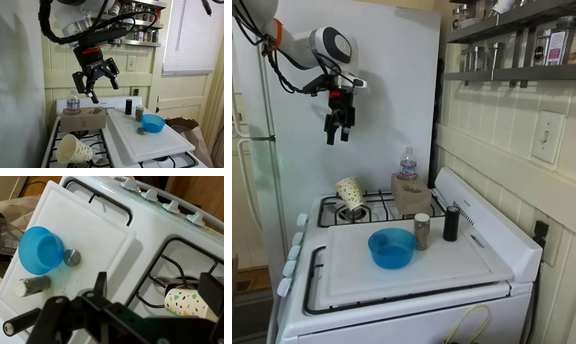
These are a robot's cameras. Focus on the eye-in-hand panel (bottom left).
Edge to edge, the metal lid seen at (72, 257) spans 1.8 in.
